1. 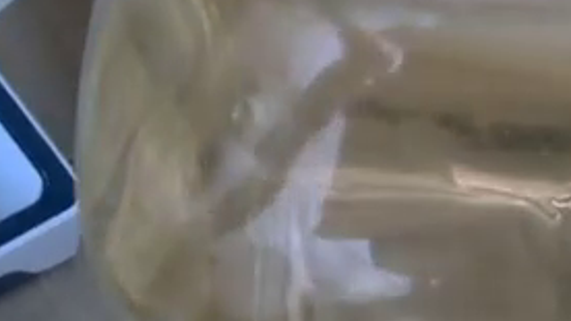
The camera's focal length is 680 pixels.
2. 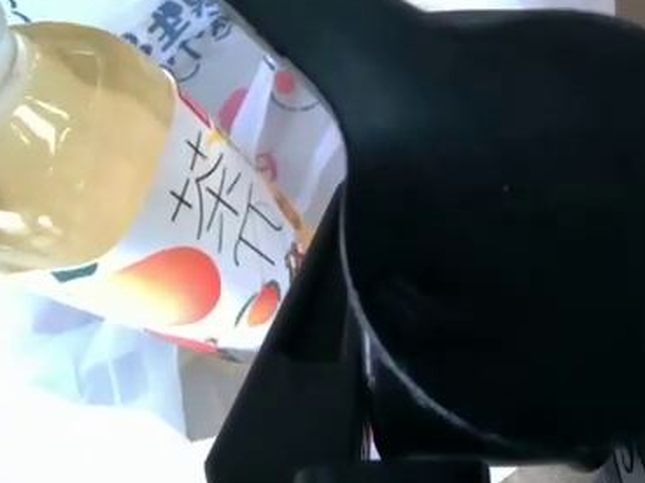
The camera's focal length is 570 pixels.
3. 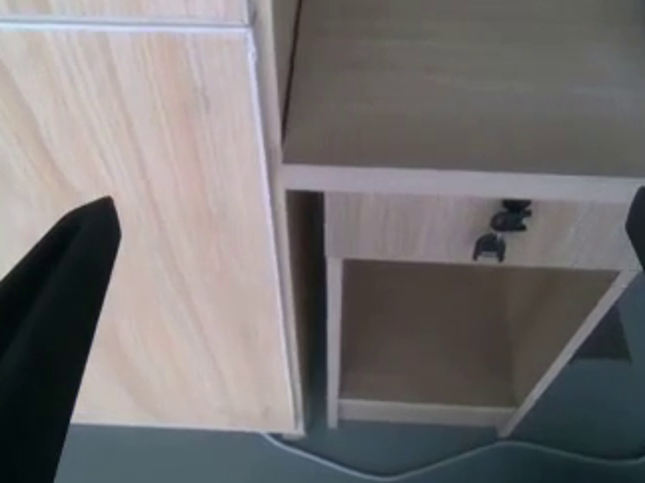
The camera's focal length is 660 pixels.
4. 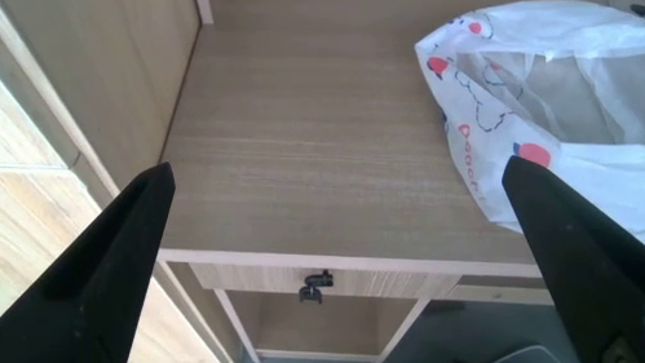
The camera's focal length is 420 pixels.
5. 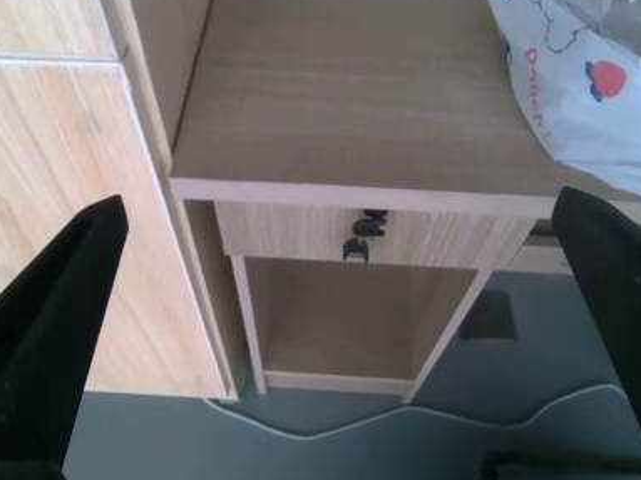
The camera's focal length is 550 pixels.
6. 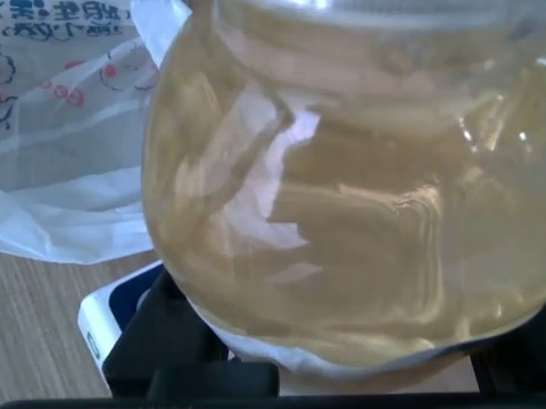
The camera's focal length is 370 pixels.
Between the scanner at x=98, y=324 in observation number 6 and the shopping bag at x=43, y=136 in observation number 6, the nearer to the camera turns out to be the scanner.
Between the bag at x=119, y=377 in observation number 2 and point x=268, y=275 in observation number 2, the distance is nine centimetres.
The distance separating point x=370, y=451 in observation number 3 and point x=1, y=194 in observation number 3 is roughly seventy-three centimetres.
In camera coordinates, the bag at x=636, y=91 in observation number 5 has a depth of forty centimetres.
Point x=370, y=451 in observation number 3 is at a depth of one hundred six centimetres.
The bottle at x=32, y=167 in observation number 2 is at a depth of thirteen centimetres.
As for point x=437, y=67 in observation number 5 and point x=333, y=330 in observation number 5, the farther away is point x=333, y=330 in observation number 5.
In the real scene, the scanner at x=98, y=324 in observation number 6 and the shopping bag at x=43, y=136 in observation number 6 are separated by eighteen centimetres, point to point.
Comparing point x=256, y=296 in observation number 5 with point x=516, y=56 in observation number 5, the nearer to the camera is point x=516, y=56 in observation number 5.
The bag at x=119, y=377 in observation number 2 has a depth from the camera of twenty-five centimetres.
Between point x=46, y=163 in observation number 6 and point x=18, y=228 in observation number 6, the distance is eight centimetres.
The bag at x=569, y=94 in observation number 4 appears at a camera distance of fifty-one centimetres.
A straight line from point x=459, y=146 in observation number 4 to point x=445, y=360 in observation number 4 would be seventy-seven centimetres long.
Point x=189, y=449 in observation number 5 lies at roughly one hundred one centimetres from the camera.
